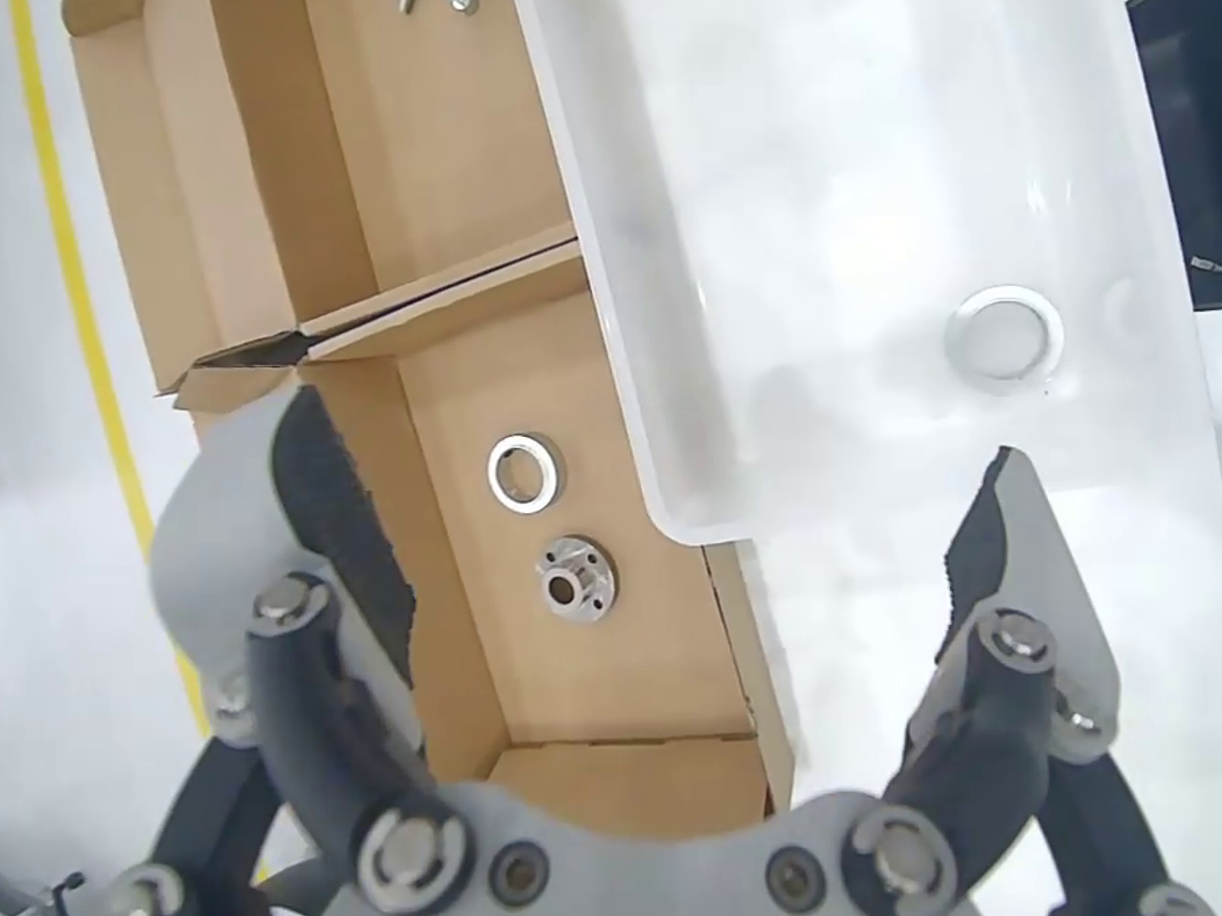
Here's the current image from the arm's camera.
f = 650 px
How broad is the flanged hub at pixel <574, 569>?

1.9 in

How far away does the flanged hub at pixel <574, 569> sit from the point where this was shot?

15.8 in

